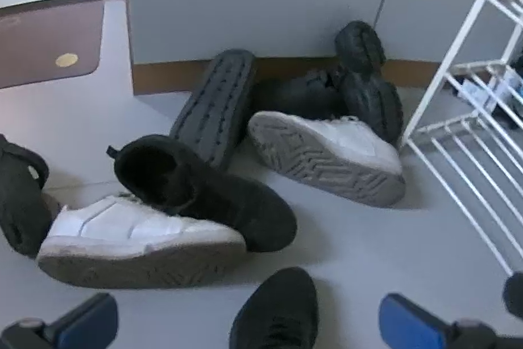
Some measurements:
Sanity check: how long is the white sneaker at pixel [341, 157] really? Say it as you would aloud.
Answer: twenty-eight centimetres
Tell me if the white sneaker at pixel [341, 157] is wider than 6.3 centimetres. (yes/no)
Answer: yes
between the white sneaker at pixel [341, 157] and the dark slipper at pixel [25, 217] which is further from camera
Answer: the white sneaker
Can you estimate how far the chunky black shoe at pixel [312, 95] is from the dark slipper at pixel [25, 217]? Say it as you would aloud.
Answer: fifty-six centimetres
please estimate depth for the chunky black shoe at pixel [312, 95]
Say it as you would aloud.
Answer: seventy-nine centimetres
